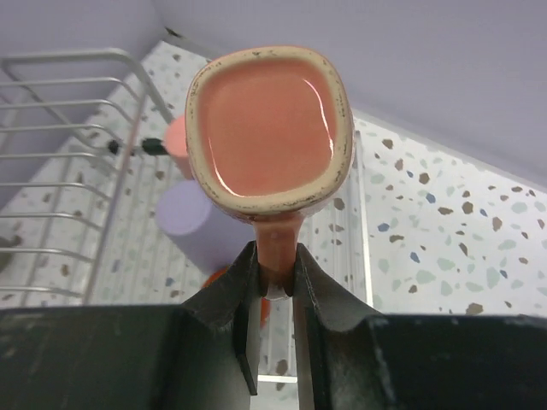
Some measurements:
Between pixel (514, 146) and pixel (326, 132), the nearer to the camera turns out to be pixel (326, 132).
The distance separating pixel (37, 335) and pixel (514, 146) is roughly twenty-two inches.
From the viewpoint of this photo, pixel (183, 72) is twenty-five inches away.
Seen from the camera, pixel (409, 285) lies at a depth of seventeen inches.
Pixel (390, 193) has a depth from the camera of nineteen inches.
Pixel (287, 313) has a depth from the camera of seventeen inches.
